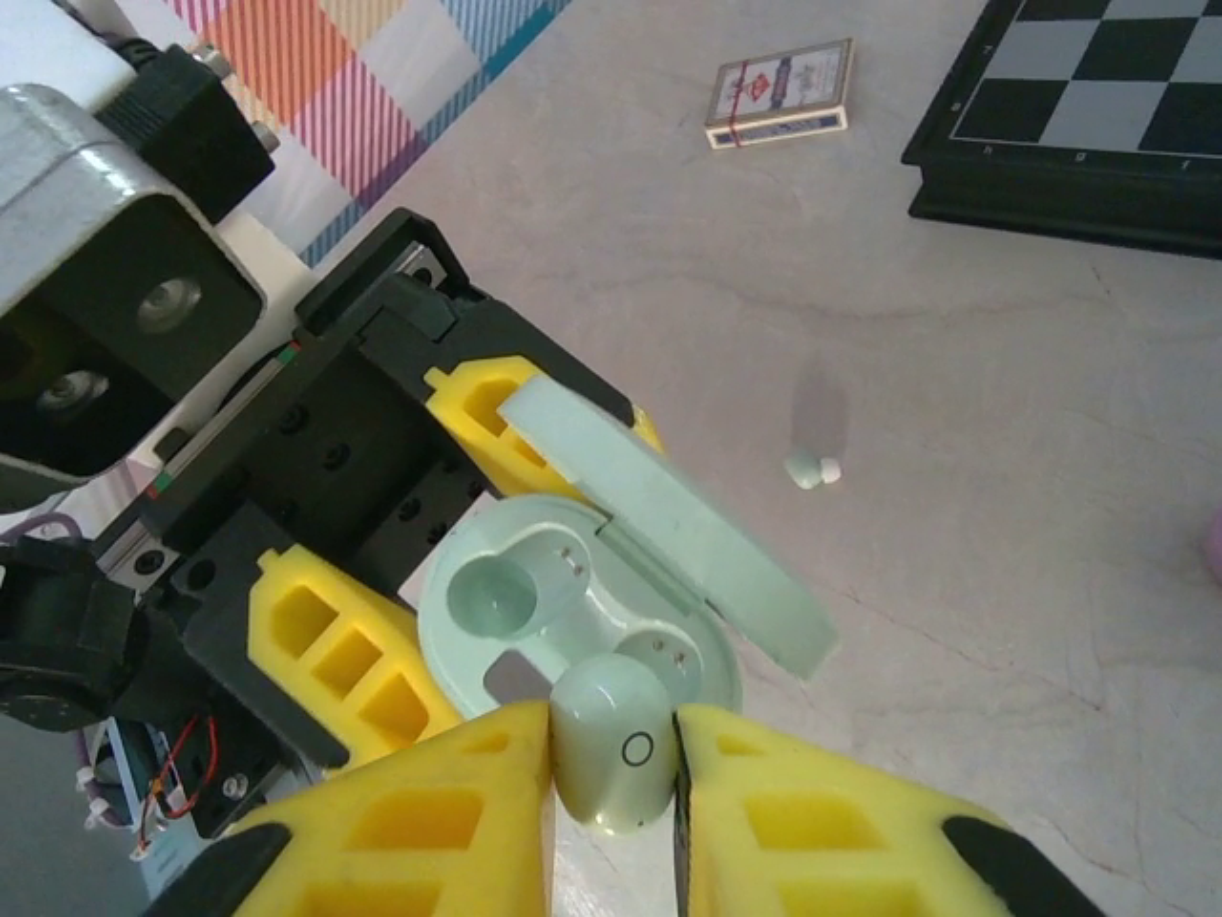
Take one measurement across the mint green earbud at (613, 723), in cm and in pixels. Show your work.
Real span ≈ 2.0 cm
Edges: (611, 653), (618, 831)
Span in pixels = √((618 - 611)² + (831 - 653)²) = 178 px
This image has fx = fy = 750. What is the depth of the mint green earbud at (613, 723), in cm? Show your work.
Distance = focal length · real span / span in pixels = 750 · 2.0 / 178 = 8.4 cm
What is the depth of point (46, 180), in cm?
8.7
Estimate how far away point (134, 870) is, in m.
0.44
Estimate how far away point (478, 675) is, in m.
0.12
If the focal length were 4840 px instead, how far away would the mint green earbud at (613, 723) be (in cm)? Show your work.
Distance = focal length · real span / span in pixels = 4840 · 2.0 / 178 = 54.4 cm
